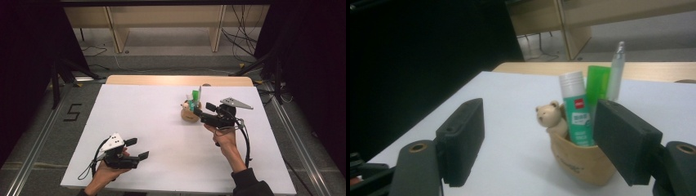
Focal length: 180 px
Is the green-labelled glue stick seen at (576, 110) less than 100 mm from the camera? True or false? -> false
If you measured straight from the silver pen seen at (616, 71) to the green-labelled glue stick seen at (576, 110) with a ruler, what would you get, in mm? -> Straight line: 54 mm.
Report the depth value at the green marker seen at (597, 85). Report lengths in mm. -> About 186 mm.
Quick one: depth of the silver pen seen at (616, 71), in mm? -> Somewhere near 171 mm.
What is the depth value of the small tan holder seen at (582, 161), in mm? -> Roughly 183 mm from the viewpoint.
